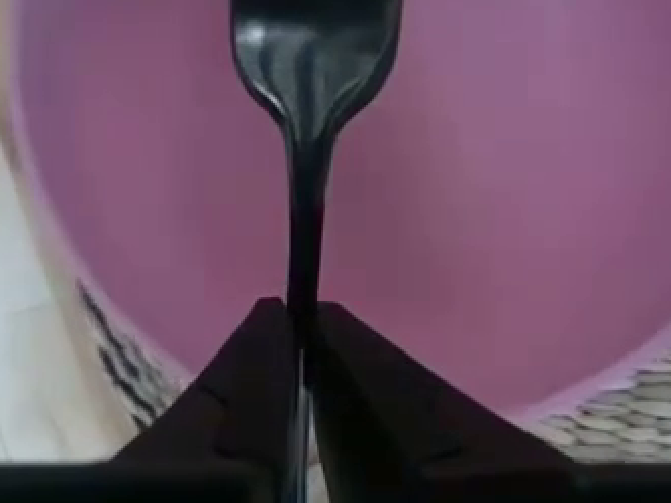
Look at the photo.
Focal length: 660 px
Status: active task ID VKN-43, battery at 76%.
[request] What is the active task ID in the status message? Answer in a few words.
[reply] VKN-43
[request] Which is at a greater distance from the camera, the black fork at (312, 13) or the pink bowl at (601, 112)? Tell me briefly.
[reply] The pink bowl is more distant.
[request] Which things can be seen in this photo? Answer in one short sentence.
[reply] A dark utensil held by a black gripper, a pink dish, and a woven mat are in view.
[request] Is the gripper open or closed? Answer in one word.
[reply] Closed
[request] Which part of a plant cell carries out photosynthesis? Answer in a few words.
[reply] The chloroplast
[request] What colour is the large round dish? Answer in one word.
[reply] Pink
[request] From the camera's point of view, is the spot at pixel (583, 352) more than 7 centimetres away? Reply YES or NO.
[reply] YES
